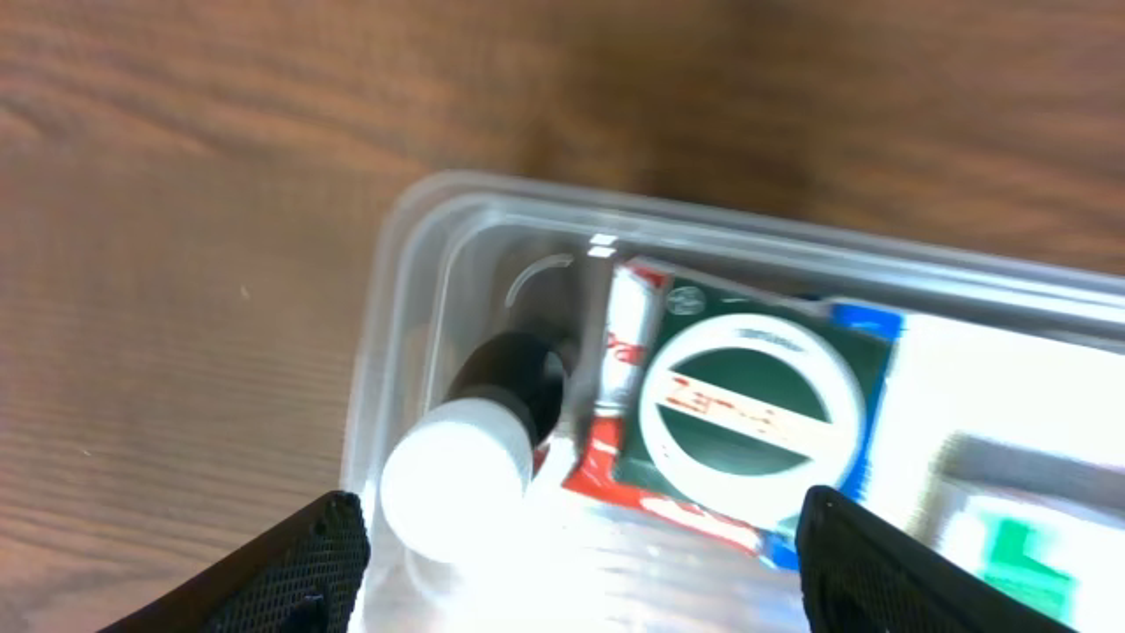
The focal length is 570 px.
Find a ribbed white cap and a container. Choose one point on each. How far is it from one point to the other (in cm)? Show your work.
Ribbed white cap: at (459, 465), depth ~ 11.9 cm
Container: at (607, 572), depth ~ 23.8 cm
Difference in the image plane ~ 8.6 cm
Depth difference = 23.8 - 11.9 = 11.9 cm
Total distance = sqrt(difference in the image plane**2 + depth difference**2) = sqrt(8.6**2 + 11.9**2) = 14.7 cm
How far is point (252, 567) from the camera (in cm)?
6.7
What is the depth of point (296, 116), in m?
0.224
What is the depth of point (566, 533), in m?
0.237
